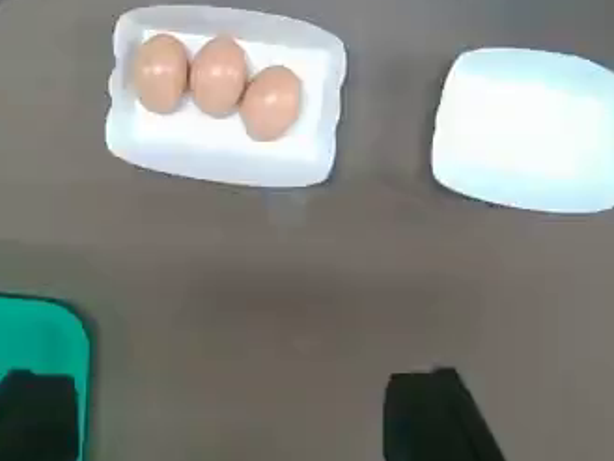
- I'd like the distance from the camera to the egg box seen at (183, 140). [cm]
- approximately 54.7 centimeters
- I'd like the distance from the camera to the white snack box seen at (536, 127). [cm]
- approximately 55.4 centimeters
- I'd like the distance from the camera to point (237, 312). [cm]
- approximately 60.0 centimeters
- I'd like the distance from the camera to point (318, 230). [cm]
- approximately 58.3 centimeters
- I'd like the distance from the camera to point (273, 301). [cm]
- approximately 59.8 centimeters
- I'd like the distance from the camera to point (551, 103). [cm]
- approximately 54.8 centimeters
